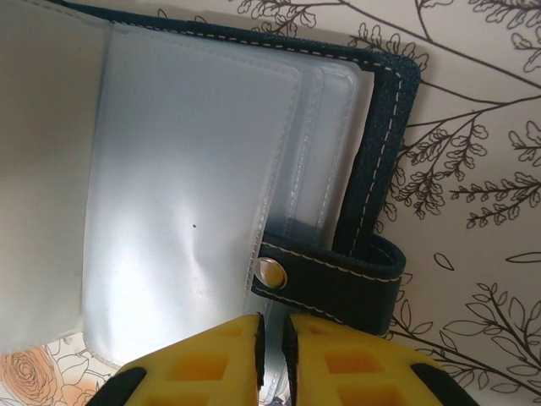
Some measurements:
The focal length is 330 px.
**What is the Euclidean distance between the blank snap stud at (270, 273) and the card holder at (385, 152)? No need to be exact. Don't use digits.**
Thirty-nine millimetres.

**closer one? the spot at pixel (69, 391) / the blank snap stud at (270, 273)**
The blank snap stud at (270, 273).

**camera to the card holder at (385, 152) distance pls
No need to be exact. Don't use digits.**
Seventy-four millimetres.

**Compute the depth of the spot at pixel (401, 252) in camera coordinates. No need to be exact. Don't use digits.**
Eighty-two millimetres.

